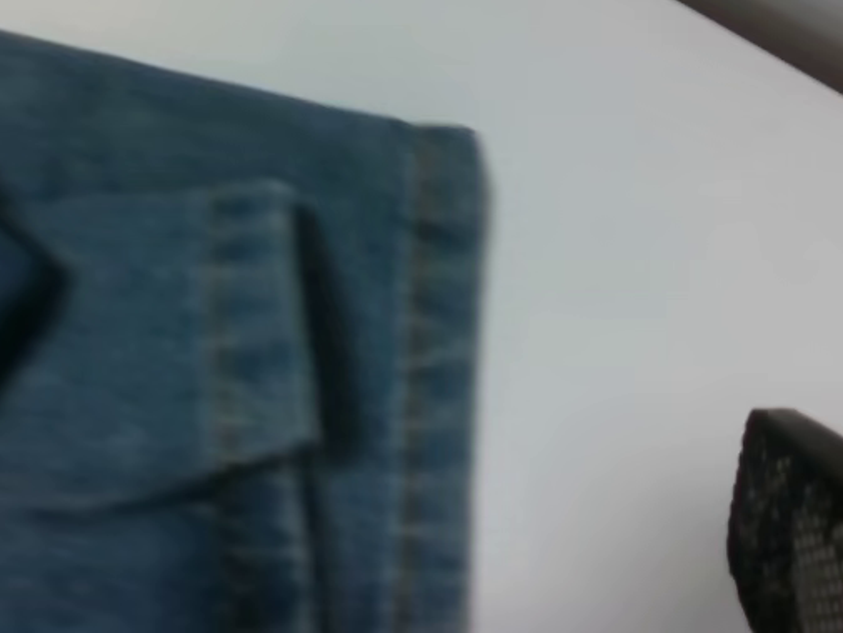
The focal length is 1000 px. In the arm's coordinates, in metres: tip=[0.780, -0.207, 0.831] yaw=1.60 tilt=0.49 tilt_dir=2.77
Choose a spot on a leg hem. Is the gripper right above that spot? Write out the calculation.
Leg hem: pixel (259, 375)
Where the gripper would land: (252, 415)
Error right in the image ≈ 0.001 m
Error up in the image ≈ 0.008 m
Image right, in the arm's axes = (cos(yaw), sin(yaw)) = (cos(1.60), sin(1.60)) = (-0.029, 1.000)
Image up, in the arm's axes = (-sin(yaw), cos(yaw)) = (-1.000, -0.029)
Move = error right × image right + error up × image up = 0.001 × (-0.029, 1.000) + 0.008 × (-1.000, -0.029) = (-0.008, 0.001) m
New position = tip + move = (0.780, -0.207) + (-0.008, 0.001) = (0.772, -0.206) m
Distance to move = √((-0.008)² + 0.001²) = 0.008 m
Lined up (within 0.02 m)? 0.008 < 0.02, so yes
